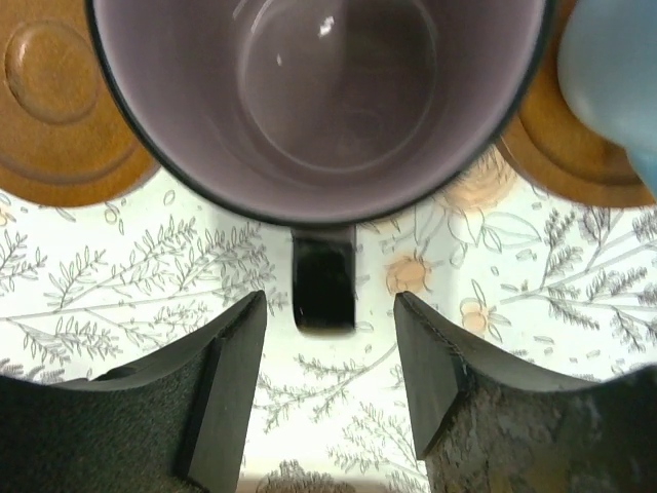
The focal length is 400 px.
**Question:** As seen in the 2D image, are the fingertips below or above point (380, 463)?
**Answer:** above

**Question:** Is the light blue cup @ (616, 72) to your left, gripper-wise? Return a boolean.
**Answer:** false

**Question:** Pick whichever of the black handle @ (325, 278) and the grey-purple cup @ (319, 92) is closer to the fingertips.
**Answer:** the black handle

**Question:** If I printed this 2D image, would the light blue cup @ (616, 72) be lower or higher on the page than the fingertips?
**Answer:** higher

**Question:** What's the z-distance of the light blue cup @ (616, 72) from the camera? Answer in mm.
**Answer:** 108 millimetres

